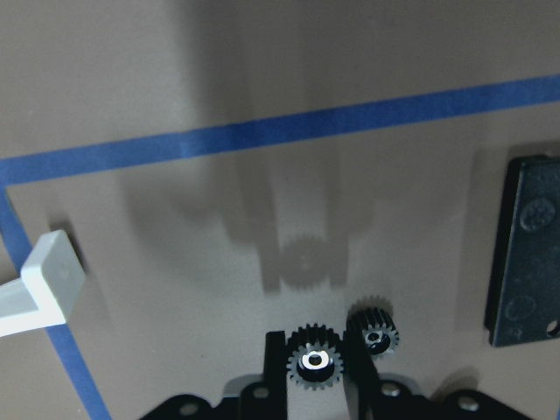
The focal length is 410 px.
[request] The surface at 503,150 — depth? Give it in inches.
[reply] 6 inches
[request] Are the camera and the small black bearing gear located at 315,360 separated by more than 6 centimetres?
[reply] yes
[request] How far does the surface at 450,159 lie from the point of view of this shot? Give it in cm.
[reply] 15 centimetres
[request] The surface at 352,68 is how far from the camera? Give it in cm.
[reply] 14 centimetres
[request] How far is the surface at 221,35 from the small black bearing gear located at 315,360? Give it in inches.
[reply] 4 inches
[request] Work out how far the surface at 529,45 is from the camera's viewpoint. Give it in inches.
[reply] 5 inches
